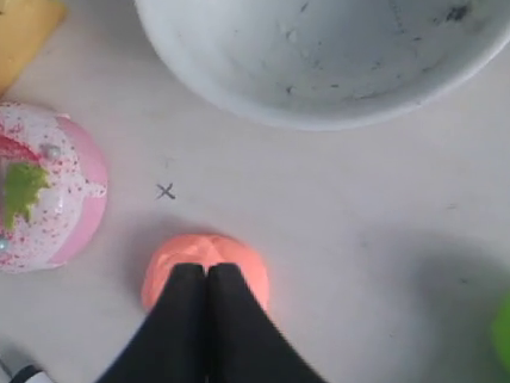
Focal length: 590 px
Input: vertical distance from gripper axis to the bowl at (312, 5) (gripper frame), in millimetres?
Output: 45 millimetres up
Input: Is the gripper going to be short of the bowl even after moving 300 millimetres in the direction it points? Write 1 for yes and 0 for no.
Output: 0
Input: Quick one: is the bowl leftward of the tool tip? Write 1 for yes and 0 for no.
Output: 0
